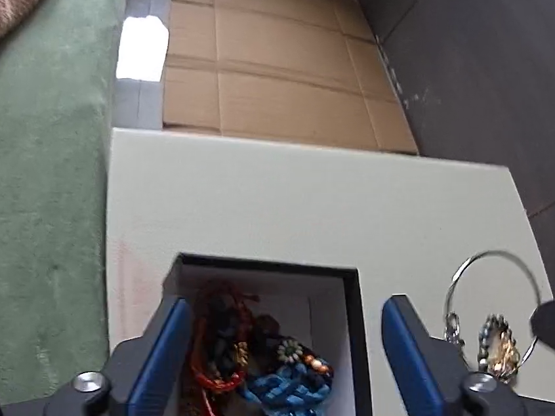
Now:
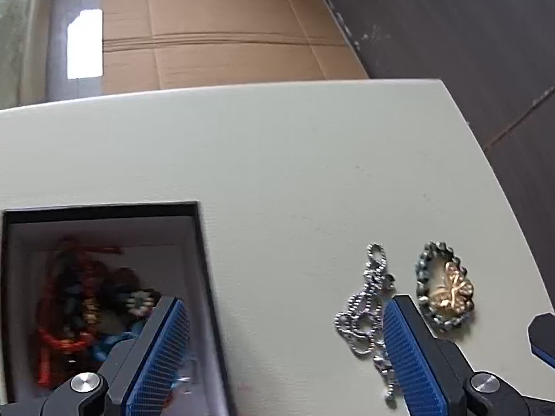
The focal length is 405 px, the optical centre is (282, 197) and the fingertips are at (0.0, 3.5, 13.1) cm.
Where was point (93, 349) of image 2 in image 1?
[242, 389]
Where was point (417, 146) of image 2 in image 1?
[487, 230]
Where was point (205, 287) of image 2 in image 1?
[350, 343]
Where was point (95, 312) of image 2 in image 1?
[246, 355]
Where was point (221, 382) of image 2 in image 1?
out of view
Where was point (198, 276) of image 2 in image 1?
[344, 332]
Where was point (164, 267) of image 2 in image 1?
[297, 316]
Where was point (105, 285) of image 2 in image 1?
[255, 330]
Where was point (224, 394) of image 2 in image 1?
out of view
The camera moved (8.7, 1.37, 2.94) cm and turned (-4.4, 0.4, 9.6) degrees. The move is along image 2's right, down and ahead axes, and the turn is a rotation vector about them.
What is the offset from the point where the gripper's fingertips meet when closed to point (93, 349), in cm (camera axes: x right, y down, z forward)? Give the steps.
In image 1: (242, 389)
Lens distortion: too large to triangulate
Depth ≈ 17.6 cm
Right of the camera ≈ -9.4 cm
Down from the camera ≈ 7.6 cm
Offset = (right, down, depth) - fingertips = (-9.4, 7.6, 17.6) - (0.0, 3.5, 13.1) = (-9.4, 4.1, 4.5) cm
Between the fingers? no
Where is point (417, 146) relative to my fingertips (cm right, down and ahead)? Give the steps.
In image 1: (487, 230)
Lens distortion: too large to triangulate
Depth ≈ 34.9 cm
Right of the camera ≈ 12.2 cm
Down from the camera ≈ -4.6 cm
Offset = (right, down, depth) - fingertips = (12.2, -4.6, 34.9) - (0.0, 3.5, 13.1) = (12.2, -8.1, 21.8) cm
Between the fingers? no
